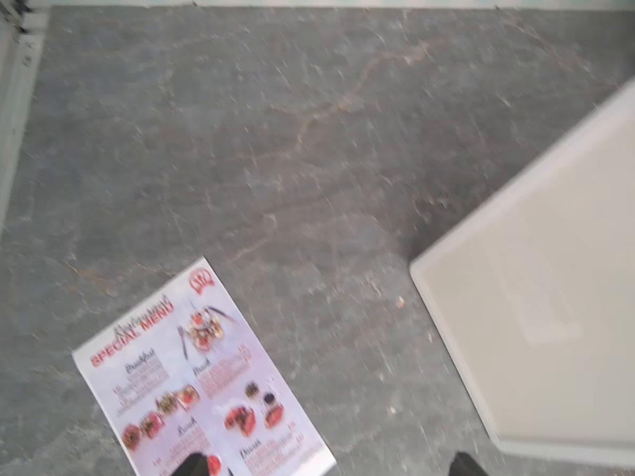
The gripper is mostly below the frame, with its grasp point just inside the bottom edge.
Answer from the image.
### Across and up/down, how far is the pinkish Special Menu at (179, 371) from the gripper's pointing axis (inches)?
Go 5.1in left and 5.1in down.

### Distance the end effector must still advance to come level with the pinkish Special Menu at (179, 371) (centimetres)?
About 18.4cm, forward only.

